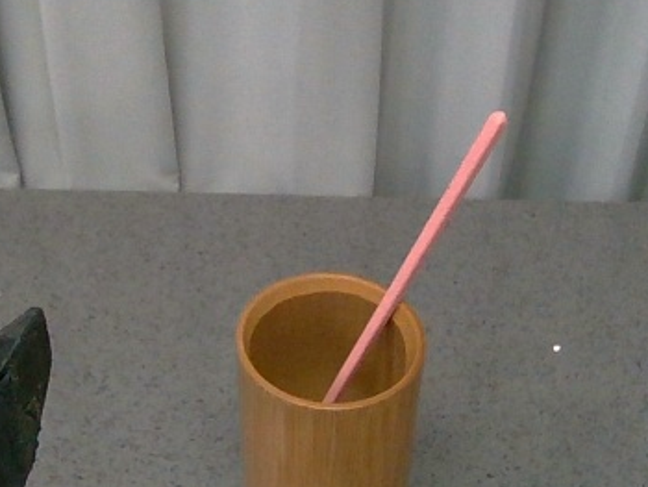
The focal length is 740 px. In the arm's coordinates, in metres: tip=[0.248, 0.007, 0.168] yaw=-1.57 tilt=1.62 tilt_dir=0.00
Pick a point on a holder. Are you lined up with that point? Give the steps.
Holder: at (330, 437)
Spot straight below the gripper: below the picture
Gap right in the picture ≈ 0.008 m
Gap up in the picture ≈ 0.129 m
Picture right, in the arm's axes = (cos(yaw), sin(yaw)) = (cos(-1.57), sin(-1.57)) = (0.001, -1.000)
Picture up, in the arm's axes = (-sin(yaw), cos(yaw)) = (1.000, 0.001)
Move = gap right · picture right + gap up · picture up = 0.008 · (0.001, -1.000) + 0.129 · (1.000, 0.001) = (0.129, -0.008) m
Goal = tip + move = (0.248, 0.007) + (0.129, -0.008) = (0.377, -0.001) m
Length of the move = √(0.129² + (-0.008)²) = 0.129 m
Lined up (within 0.02 m)? 0.129 ≥ 0.02, so no
